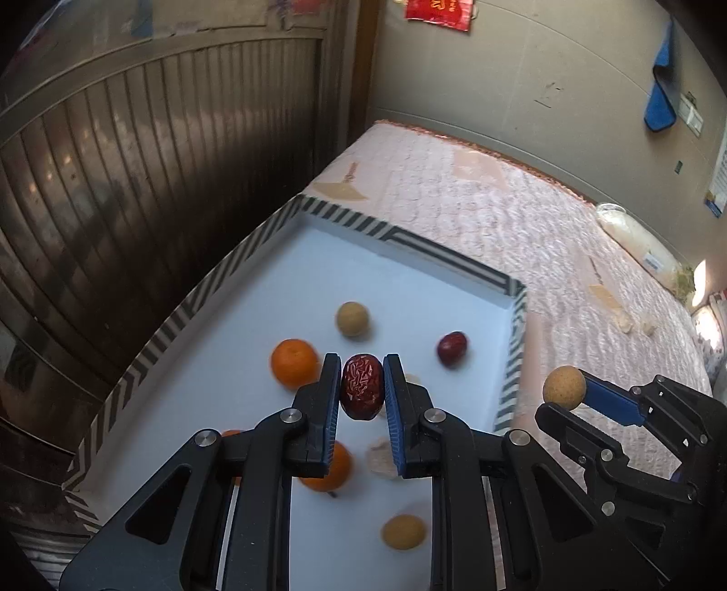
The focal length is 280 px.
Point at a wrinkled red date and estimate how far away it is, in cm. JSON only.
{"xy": [361, 387], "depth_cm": 10.6}
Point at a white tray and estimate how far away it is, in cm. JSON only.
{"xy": [291, 264], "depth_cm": 24.3}
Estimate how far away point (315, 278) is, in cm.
23.6
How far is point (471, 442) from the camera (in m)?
0.066
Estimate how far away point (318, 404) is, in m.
0.087
